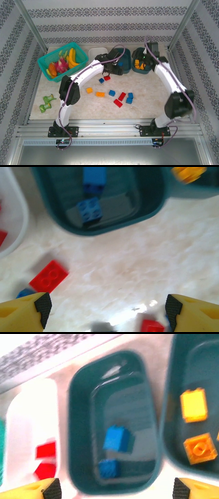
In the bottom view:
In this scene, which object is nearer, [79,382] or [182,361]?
[182,361]

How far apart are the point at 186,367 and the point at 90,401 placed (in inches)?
8.18

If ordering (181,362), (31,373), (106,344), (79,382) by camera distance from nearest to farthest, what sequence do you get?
1. (181,362)
2. (79,382)
3. (106,344)
4. (31,373)

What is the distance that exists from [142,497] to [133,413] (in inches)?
5.98

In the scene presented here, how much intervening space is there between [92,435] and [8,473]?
0.674ft

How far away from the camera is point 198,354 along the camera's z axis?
0.31 metres

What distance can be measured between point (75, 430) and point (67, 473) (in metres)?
0.08

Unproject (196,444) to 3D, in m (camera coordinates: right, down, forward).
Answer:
(0.122, 0.040, 0.246)

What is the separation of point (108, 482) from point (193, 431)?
175 mm

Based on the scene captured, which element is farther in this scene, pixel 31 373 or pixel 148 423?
pixel 31 373

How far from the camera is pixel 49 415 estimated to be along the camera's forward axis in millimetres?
470

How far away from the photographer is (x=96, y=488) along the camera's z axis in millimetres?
313

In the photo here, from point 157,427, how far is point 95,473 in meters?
0.16

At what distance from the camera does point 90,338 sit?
43.4 cm

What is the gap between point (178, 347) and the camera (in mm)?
284

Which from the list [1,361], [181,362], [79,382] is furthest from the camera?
[1,361]

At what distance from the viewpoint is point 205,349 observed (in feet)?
1.02

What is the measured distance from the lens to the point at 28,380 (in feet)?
1.87

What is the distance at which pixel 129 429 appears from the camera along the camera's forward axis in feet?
1.13

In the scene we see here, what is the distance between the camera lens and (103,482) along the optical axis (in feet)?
1.11

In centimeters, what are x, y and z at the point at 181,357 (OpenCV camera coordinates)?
(12.1, -9.9, 29.7)

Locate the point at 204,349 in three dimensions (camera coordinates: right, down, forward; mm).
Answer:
(167, -118, 311)

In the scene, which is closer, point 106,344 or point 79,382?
point 79,382
